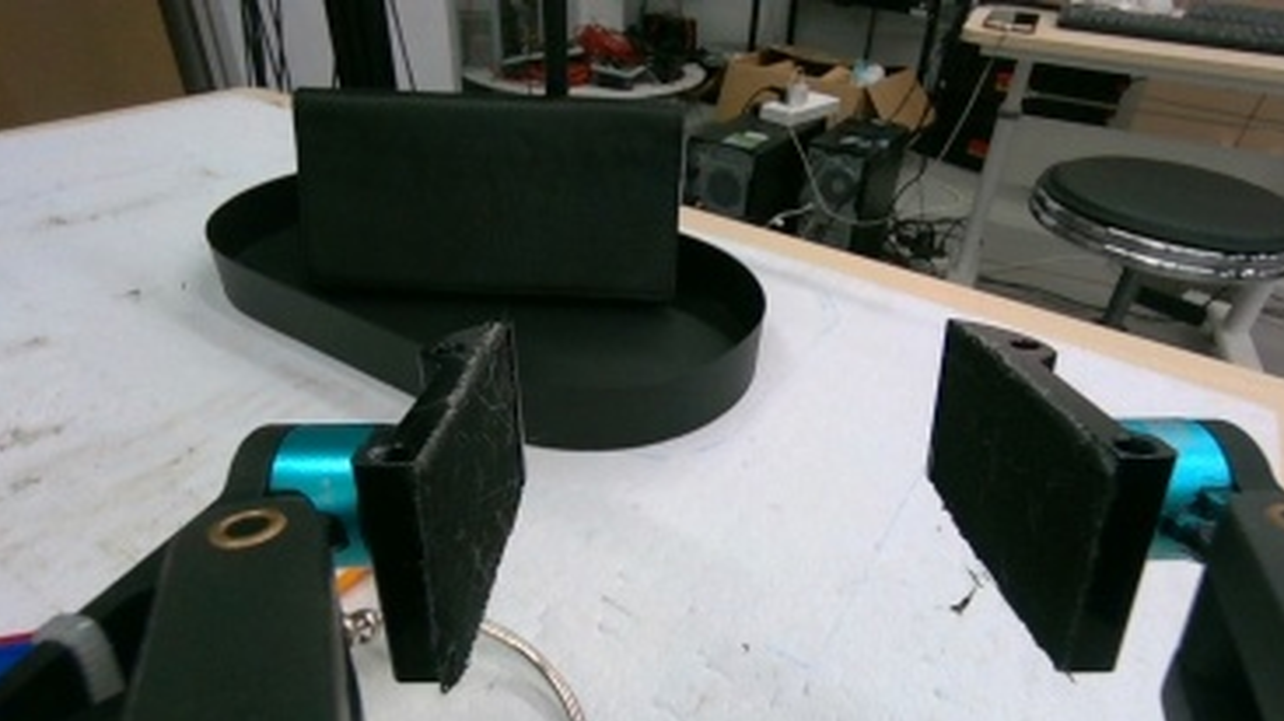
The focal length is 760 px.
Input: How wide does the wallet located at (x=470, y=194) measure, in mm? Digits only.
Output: 92
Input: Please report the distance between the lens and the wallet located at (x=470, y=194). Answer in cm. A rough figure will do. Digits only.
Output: 37
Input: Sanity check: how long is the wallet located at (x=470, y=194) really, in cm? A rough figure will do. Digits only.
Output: 18
